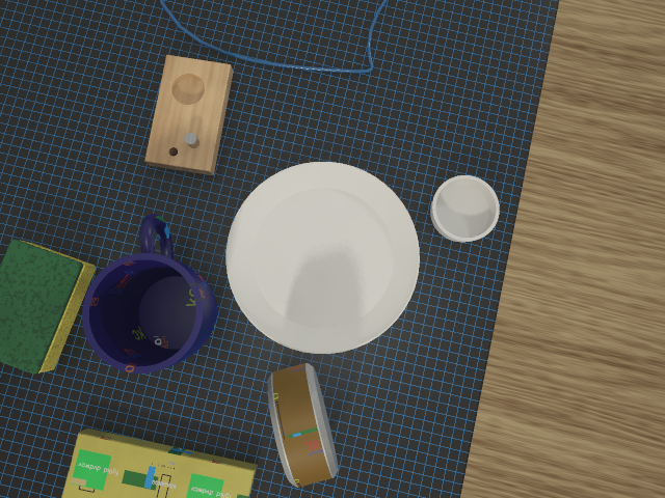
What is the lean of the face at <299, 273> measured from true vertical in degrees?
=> 90
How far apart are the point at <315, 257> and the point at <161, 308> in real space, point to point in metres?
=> 0.137
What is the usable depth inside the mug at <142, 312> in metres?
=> 0.081
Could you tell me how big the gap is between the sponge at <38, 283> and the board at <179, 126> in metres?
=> 0.098
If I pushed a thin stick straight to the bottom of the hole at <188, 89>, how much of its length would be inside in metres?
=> 0.008
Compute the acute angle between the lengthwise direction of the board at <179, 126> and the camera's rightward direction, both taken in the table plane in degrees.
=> 81
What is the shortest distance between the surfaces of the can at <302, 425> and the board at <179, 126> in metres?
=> 0.176
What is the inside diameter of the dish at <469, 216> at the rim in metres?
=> 0.051
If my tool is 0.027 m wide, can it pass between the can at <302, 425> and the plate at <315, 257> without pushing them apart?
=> nope
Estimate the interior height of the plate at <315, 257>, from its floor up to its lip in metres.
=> 0.012
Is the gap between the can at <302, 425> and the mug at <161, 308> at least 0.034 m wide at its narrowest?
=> yep
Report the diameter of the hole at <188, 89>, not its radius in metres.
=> 0.028
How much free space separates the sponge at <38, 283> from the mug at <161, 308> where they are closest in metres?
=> 0.038
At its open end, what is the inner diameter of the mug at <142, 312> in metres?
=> 0.074
